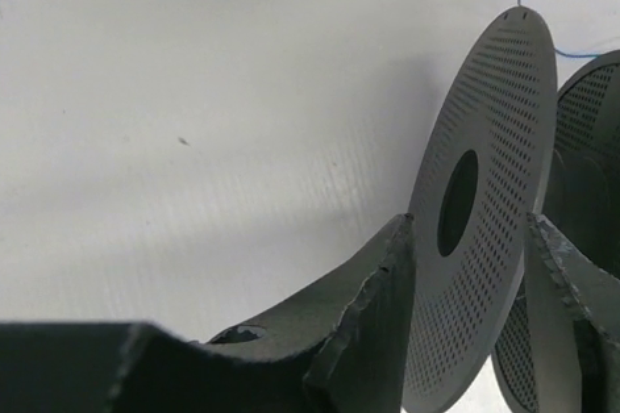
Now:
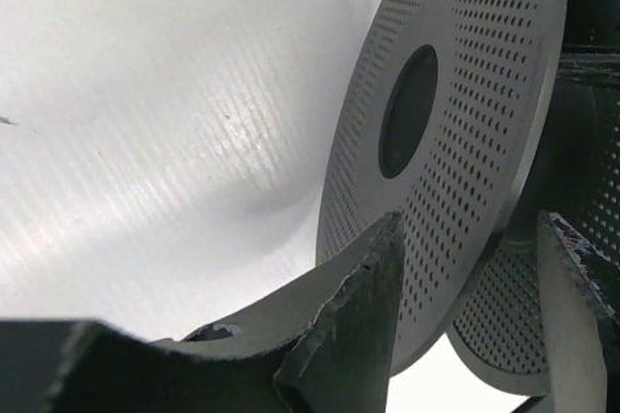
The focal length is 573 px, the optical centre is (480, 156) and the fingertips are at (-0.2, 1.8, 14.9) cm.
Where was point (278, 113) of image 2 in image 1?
[373, 167]
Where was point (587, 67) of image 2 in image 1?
[608, 158]
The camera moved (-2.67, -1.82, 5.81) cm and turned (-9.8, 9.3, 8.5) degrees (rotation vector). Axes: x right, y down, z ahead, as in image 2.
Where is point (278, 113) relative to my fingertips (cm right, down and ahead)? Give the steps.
Same point in image 1: (373, 167)
Lens distortion: small
Corrected for the turn = (373, 167) rotated by (9.8, -9.3, -8.5) degrees = (267, 91)
Shift in y = 91 − 113 = -22 px
Pixels from centre = 91 − 156 = -65 px
Depth = (focal length × move down − pixels from centre × move ahead) / shift = (573 × (-1.82) − (-65) × 5.81) / (-22) = (-1042.86 − (-377.65)) / (-22) = -665.21 / (-22) = 30.2 cm
Right of the camera = (x − centre x) × depth / focal length = (278 − 480) × 30.2 / 573 = -10.6 cm
Down from the camera = (y − centre y) × depth / focal length = (113 − 156) × 30.2 / 573 = -2.3 cm
Offset = (right, down, depth) − fingertips = (-10.6, -2.3, 30.2) − (-0.2, 1.8, 14.9) = (-10.4, -4.1, 15.3) cm
If I closed now, would that point be between the fingertips? no
